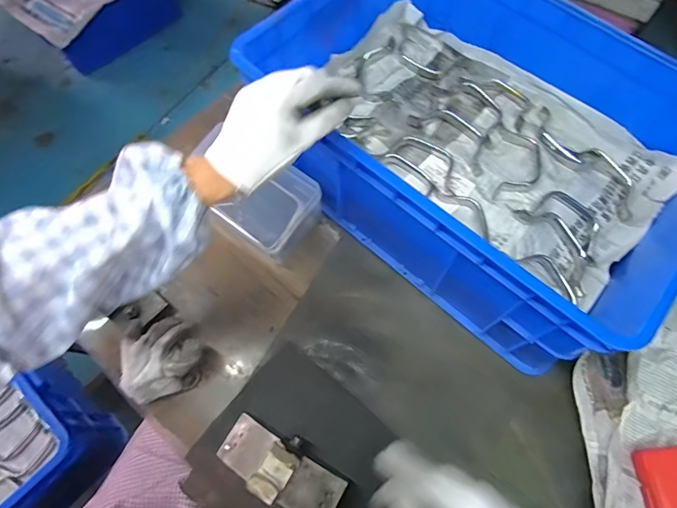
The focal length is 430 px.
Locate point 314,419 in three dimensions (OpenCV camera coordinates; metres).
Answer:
(-0.028, 0.202, 0.531)

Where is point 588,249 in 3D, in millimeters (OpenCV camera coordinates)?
(332, -6, 549)

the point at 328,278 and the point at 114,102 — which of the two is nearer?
the point at 328,278

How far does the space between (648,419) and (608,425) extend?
52 mm

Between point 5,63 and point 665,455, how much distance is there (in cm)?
250.9

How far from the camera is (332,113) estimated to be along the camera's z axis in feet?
1.193

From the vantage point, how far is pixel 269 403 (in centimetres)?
53.8

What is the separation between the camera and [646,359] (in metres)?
0.503

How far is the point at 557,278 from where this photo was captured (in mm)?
522

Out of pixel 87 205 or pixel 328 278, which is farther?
pixel 328 278

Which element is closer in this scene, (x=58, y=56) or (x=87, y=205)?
(x=87, y=205)

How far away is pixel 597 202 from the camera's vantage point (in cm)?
56.0

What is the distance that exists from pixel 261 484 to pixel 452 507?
20.5cm

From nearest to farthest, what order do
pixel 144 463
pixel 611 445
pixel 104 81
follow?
pixel 611 445 → pixel 144 463 → pixel 104 81

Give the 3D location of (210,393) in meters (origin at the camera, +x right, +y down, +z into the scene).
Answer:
(-0.159, 0.176, 0.552)

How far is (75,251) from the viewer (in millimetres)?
335

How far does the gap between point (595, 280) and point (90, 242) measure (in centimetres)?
55.3

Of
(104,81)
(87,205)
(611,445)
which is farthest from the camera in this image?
(104,81)

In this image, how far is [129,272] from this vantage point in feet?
1.329

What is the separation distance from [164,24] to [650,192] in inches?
77.53

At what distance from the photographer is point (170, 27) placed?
1.868 m

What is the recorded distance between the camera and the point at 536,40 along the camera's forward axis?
1.867ft

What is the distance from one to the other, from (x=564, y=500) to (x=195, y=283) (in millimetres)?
537
